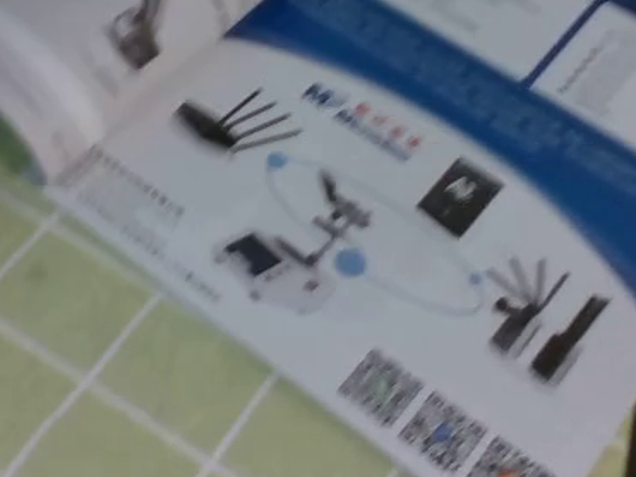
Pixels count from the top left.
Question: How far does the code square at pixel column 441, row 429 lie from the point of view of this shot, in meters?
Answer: Maybe 0.330 m.

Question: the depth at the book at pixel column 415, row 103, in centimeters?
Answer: The depth is 40.2 cm.

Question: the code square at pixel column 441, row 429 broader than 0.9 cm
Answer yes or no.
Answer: Yes.

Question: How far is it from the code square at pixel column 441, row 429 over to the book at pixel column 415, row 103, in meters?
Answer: Roughly 0.132 m.

